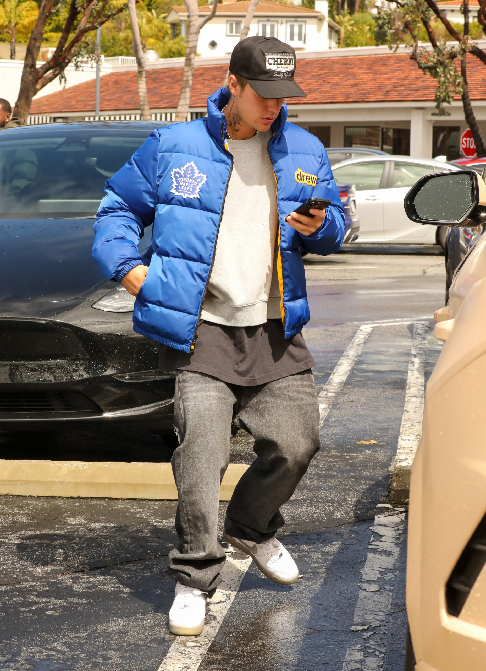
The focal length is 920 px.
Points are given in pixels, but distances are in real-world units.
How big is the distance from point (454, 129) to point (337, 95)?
4186 millimetres

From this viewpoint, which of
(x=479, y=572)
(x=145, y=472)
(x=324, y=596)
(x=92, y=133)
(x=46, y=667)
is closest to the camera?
(x=479, y=572)

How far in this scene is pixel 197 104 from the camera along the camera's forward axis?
34.9 meters

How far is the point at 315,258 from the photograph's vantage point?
1602cm

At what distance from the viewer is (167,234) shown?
2.98 metres

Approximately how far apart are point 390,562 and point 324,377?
345 centimetres

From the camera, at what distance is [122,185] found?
3.11 metres

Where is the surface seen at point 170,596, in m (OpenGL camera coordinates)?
(-0.26, -0.92, -3.25)

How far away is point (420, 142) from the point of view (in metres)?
30.5

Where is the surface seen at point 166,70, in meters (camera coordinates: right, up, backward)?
(-3.47, 12.00, -41.66)

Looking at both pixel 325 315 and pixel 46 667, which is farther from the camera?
pixel 325 315

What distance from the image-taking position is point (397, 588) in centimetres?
330

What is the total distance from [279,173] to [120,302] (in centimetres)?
147

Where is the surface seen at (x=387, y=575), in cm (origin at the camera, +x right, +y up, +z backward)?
(53, -89, -340)

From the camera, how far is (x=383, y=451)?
5039 mm

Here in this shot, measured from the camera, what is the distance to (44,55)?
157ft

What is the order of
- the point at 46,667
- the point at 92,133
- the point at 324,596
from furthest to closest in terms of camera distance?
the point at 92,133, the point at 324,596, the point at 46,667

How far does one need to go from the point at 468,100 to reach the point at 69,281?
2250cm

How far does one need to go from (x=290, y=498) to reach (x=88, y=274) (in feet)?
4.67

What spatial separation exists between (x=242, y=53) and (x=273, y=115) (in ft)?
0.73

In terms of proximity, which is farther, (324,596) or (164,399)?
(164,399)

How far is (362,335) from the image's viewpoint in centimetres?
872

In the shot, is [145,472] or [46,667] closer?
[46,667]
